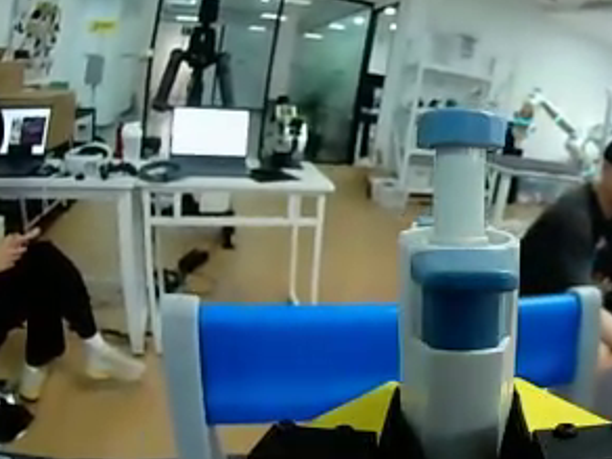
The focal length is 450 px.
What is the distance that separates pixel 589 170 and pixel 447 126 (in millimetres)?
2995

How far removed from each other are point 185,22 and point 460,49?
3407 mm

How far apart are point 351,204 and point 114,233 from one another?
224.4 cm

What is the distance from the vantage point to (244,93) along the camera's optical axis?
5534 mm

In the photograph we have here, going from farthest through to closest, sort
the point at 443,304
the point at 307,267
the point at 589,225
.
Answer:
the point at 307,267
the point at 589,225
the point at 443,304

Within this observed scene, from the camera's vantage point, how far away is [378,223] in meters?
3.820

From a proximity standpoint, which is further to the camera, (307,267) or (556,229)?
(307,267)

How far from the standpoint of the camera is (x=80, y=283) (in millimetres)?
1418

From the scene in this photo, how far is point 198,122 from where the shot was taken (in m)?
1.905

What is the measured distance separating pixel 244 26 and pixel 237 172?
4175mm

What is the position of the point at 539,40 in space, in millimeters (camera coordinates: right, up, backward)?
(2697, 2342, -4504)

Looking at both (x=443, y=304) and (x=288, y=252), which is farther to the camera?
(x=288, y=252)

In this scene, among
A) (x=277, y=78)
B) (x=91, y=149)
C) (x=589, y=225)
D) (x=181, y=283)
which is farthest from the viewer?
(x=277, y=78)

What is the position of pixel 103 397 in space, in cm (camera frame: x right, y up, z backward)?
(-84.5, -63.2, -154.8)

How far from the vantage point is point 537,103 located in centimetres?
244.2

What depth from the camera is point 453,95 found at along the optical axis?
4583 millimetres

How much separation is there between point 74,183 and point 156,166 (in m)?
0.360

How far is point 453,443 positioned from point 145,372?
6.245 feet

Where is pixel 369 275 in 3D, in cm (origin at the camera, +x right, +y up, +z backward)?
(40.2, -29.3, -280.1)

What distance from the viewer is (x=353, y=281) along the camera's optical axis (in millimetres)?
2692

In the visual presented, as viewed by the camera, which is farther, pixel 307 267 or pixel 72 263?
pixel 307 267

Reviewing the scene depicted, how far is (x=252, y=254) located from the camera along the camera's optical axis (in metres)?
2.996

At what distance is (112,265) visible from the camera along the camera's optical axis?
8.642 feet
